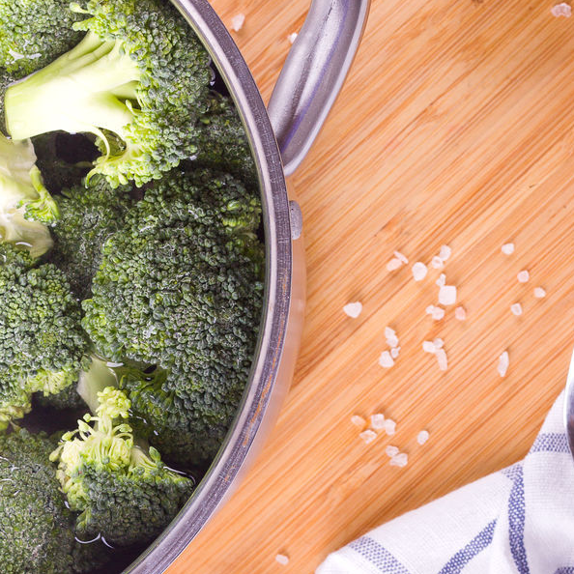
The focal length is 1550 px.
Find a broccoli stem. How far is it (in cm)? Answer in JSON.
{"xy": [75, 93], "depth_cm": 38.9}
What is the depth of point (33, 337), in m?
0.392
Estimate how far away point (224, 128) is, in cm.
38.4
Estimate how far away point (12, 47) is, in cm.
39.2
